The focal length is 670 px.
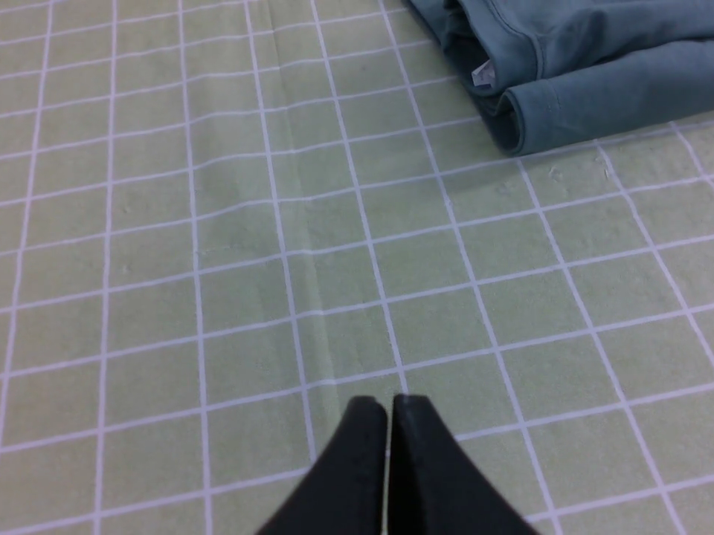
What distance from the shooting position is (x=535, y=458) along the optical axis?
0.952 ft

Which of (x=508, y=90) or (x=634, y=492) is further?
(x=508, y=90)

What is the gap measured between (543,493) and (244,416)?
13.7 centimetres

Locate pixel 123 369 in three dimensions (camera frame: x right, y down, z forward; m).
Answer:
(-0.114, 0.050, 0.331)

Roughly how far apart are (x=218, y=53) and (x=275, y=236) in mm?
169

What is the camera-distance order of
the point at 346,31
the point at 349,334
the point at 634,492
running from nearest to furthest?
the point at 634,492
the point at 349,334
the point at 346,31

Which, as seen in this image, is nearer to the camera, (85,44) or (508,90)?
(508,90)

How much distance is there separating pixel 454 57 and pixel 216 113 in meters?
0.156

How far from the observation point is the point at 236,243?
36.9 centimetres

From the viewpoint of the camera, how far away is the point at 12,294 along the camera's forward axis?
1.190 ft

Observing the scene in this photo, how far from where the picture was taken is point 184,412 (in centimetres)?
31.6

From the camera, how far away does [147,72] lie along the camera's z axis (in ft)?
1.508

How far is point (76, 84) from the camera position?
458 millimetres

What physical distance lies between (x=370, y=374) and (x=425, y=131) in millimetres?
164

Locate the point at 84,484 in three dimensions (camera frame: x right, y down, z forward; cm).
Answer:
(-12.0, 9.6, 30.0)

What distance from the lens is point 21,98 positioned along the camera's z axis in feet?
1.485

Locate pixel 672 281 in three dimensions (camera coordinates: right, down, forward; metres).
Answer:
(0.159, 0.007, 0.335)

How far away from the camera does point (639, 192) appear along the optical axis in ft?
1.209

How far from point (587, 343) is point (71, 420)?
246 millimetres

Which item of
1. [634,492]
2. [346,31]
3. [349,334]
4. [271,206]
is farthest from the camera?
[346,31]

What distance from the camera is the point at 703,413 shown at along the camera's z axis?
0.970 feet

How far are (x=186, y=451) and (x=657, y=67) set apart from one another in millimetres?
314

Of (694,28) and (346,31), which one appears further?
(346,31)
